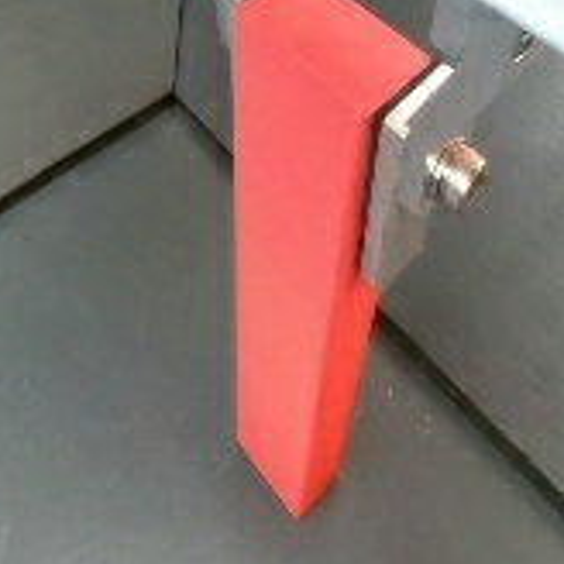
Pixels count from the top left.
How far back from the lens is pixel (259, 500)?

Estimated at 0.224m.

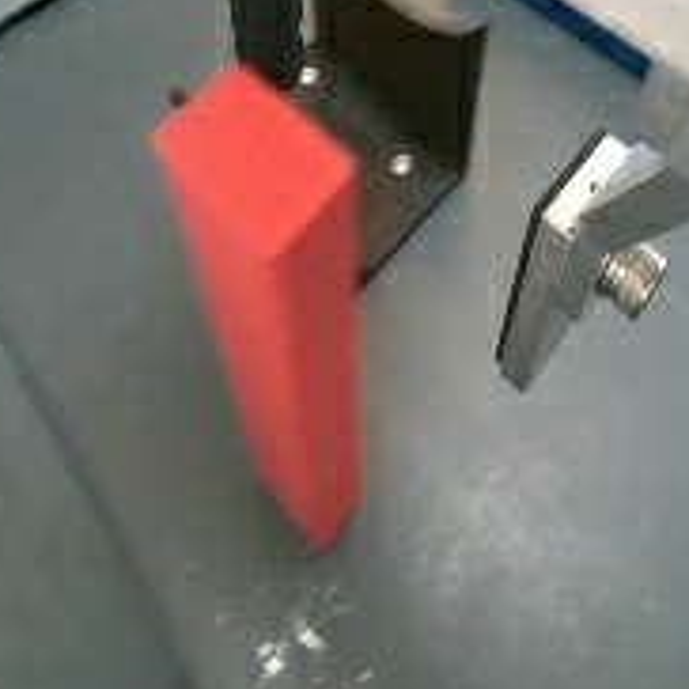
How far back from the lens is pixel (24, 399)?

Estimated at 0.263m.

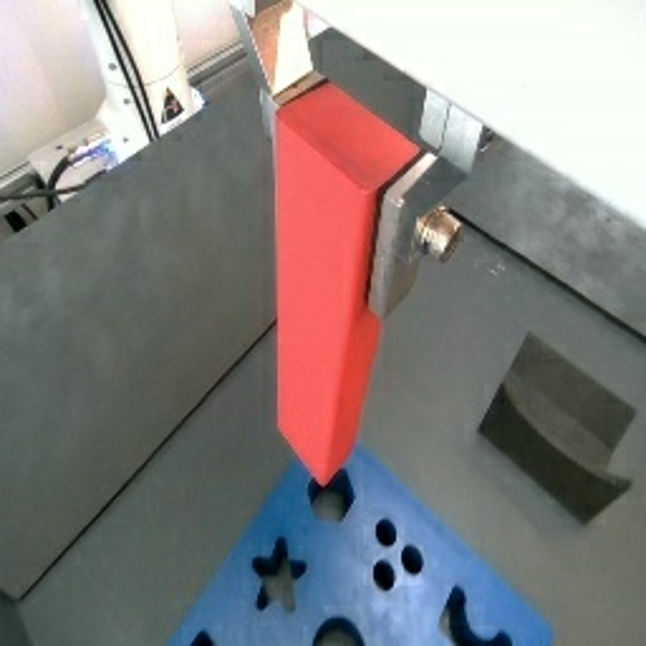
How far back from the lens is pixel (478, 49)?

Estimated at 0.070m.

